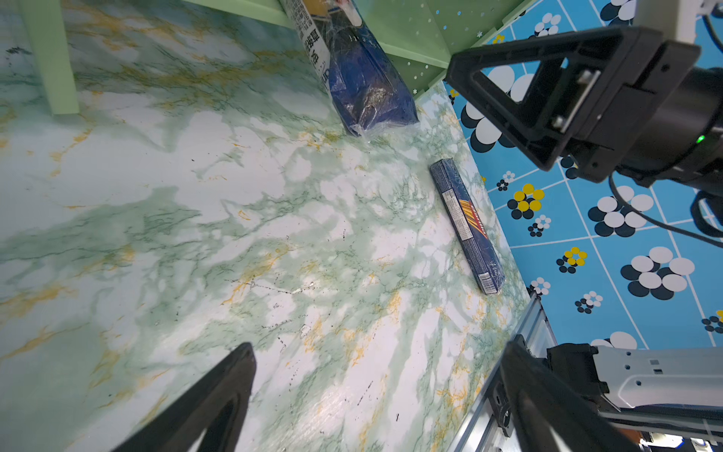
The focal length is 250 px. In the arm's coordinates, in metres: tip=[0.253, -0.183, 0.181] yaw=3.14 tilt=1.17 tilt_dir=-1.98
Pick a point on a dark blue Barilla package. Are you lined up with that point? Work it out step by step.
Dark blue Barilla package: at (467, 227)
Spot straight below the gripper: (231, 365)
Gap right in the picture ≈ 0.363 m
Gap up in the picture ≈ 0.226 m
Picture right, in the arm's axes = (cos(yaw), sin(yaw)) = (cos(3.14), sin(3.14)) = (-1.000, 0.002)
Picture up, in the arm's axes = (-sin(yaw), cos(yaw)) = (-0.002, -1.000)
Move = gap right * picture right + gap up * picture up = 0.363 * (-1.000, 0.002) + 0.226 * (-0.002, -1.000) = (-0.363, -0.225) m
New position = tip + move = (0.253, -0.183) + (-0.363, -0.225) = (-0.110, -0.408) m
Distance to move = sqrt((-0.363)^2 + (-0.225)^2) = 0.427 m
Lined up (within 0.02 m)? 0.427 >= 0.02, so no
